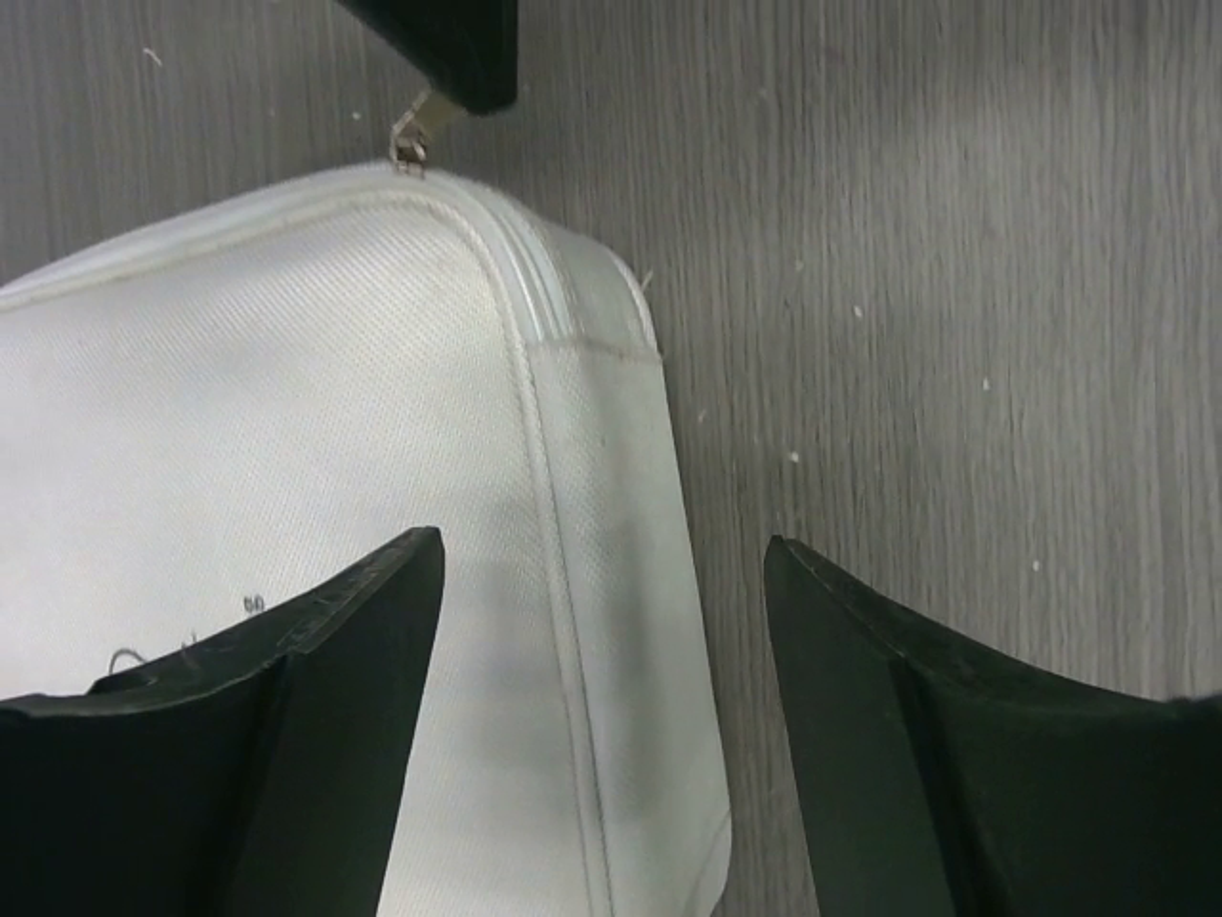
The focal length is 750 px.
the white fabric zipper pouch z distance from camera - 20.1 cm
